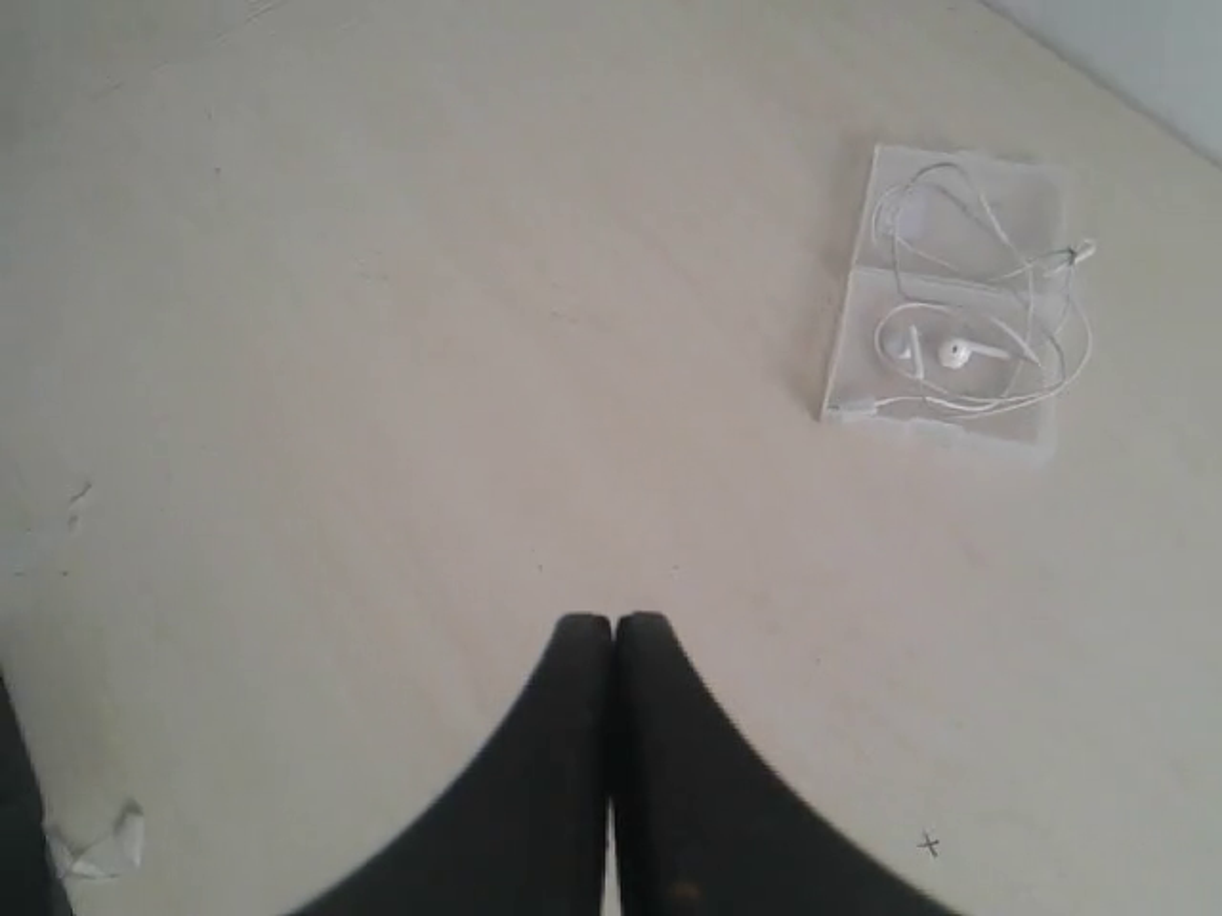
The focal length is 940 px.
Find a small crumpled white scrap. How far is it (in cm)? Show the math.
Position in the image: (102, 846)
Edge pixels: (53, 860), (144, 832)
Apparent size = √((144 - 53)² + (860 - 832)²) = 95 px
Physical size ≈ 4.2 cm
Distance = focal length · physical size / apparent size = 940 · 4.2 / 95 = 41.6 cm
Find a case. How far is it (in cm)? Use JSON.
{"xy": [854, 344], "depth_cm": 52.0}
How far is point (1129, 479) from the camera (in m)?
0.468
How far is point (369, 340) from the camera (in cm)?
55.7
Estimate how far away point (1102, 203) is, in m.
0.549
